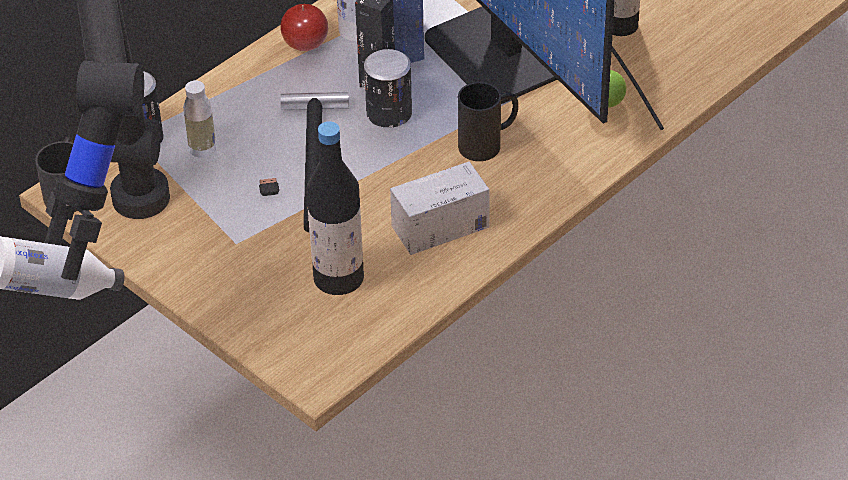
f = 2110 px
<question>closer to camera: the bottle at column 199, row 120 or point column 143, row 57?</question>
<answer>bottle at column 199, row 120</answer>
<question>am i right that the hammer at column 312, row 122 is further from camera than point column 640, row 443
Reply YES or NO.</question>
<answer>NO</answer>
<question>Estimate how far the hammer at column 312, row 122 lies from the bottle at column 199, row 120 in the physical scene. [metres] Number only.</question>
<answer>0.19</answer>
